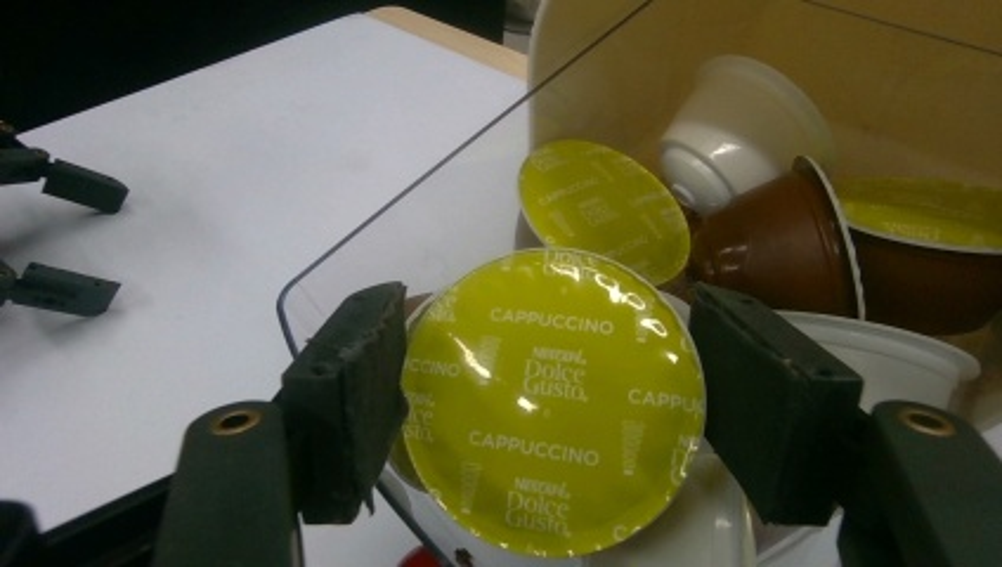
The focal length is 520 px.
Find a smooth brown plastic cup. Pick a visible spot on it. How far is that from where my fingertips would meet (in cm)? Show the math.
Where the fingertips would meet: at (540, 313), depth ≈ 11.2 cm
Smooth brown plastic cup: at (773, 253), depth ≈ 12.2 cm
Forward = object depth - fingertip depth = 12.2 - 11.2 = 1.0 cm
Right of the fingertips ≈ 5.6 cm
Down from the fingertips ≈ -1.3 cm
Straight-line distance = √(forward² + right² + down²) = √(1.0² + 5.6² + (-1.3)²) = 5.8 cm
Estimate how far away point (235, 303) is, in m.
0.293
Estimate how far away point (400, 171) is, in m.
0.378
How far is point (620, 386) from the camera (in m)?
0.084
